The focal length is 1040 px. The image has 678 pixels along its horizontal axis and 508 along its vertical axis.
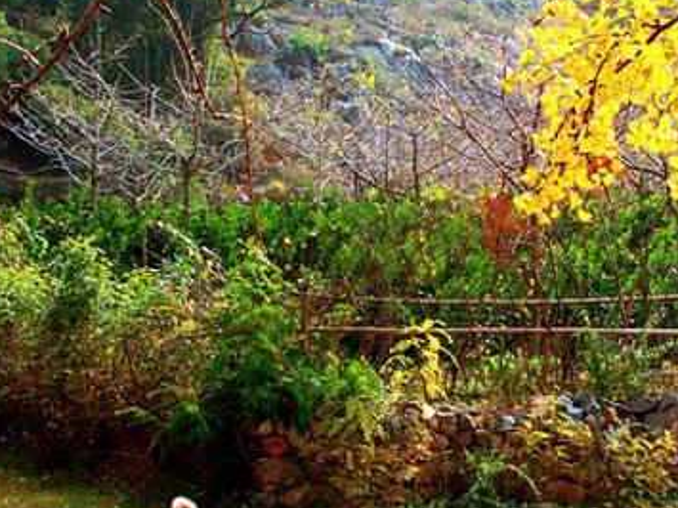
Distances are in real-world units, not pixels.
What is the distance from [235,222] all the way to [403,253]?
431cm

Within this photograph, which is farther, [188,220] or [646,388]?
[188,220]

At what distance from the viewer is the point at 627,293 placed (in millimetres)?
8296

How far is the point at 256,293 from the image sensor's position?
6.29 m

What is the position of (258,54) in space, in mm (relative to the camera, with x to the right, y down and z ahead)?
(-2176, -5427, 28566)

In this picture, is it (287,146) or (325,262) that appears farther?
(287,146)

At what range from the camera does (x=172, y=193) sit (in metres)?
17.9

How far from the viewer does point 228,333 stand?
20.5ft

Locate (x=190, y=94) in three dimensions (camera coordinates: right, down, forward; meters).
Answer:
(-2.47, -2.64, 17.45)

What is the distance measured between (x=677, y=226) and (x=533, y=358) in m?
2.72

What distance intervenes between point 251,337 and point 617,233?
4451 millimetres

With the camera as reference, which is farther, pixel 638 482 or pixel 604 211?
pixel 604 211

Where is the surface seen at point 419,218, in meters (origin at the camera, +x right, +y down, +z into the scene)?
(0.64, -0.28, 8.28)

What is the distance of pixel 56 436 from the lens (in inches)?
280

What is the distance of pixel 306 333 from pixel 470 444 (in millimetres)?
1217

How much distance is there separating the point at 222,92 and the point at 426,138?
7700mm

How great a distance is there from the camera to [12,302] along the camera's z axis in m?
7.69

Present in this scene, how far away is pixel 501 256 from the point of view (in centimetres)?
802

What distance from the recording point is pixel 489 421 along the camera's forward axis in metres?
6.41

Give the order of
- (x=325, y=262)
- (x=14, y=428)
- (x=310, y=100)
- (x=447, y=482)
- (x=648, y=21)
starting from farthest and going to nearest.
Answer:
(x=310, y=100) → (x=325, y=262) → (x=14, y=428) → (x=447, y=482) → (x=648, y=21)

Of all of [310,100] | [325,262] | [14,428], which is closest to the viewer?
[14,428]

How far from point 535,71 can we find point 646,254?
195 inches

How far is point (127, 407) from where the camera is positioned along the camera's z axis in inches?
261
